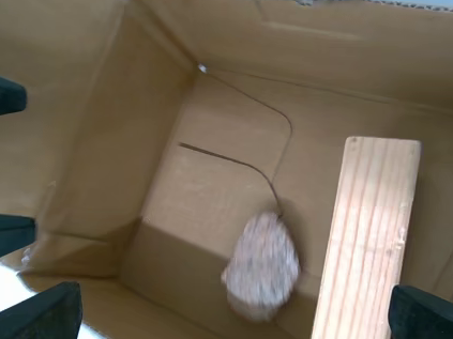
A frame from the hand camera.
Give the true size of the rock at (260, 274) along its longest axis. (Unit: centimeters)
7.0cm
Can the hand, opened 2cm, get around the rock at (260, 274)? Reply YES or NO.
NO
